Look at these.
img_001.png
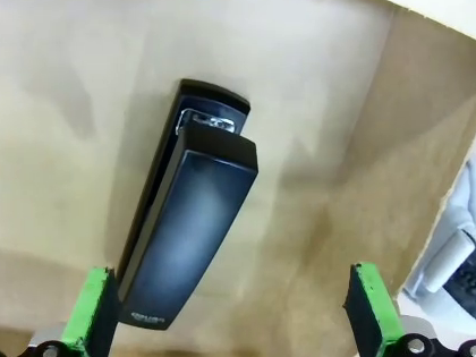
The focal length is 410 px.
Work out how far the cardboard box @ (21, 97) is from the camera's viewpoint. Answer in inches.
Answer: 6
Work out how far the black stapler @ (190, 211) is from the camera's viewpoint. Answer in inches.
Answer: 6
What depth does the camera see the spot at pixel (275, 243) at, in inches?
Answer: 9
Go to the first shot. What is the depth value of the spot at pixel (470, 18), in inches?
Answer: 4
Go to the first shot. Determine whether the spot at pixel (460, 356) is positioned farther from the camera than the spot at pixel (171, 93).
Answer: no
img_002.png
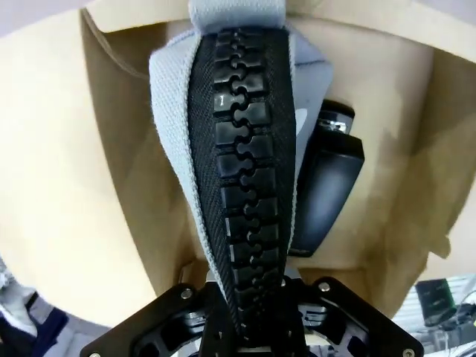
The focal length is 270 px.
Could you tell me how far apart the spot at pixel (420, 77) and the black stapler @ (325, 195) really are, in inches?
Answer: 4
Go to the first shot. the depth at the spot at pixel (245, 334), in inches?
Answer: 10
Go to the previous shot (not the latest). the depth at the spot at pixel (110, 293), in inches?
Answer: 5
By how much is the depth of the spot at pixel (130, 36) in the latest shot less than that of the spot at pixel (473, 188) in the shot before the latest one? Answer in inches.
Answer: 3
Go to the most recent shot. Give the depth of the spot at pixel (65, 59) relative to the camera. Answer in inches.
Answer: 3
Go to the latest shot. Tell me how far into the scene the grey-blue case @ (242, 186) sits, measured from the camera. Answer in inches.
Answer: 3
